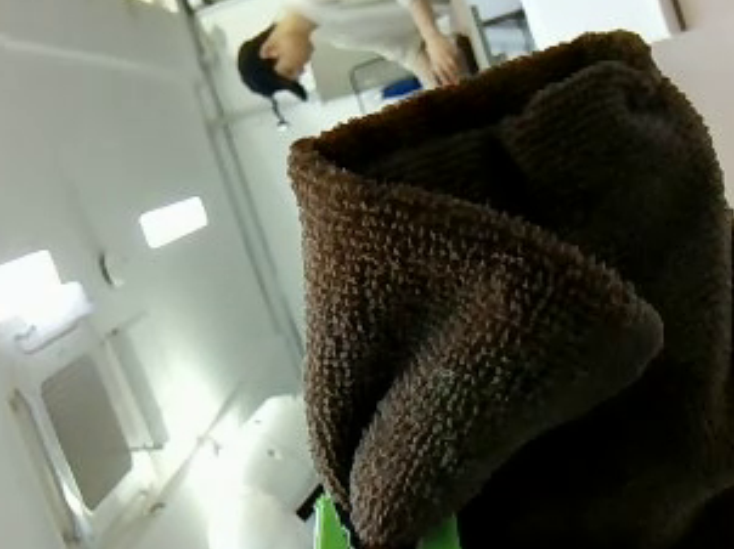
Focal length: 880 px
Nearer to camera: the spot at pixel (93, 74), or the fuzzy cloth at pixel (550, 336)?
The fuzzy cloth at pixel (550, 336)

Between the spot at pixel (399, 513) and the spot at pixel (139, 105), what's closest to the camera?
The spot at pixel (399, 513)

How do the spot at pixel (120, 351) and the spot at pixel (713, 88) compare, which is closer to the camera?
The spot at pixel (713, 88)

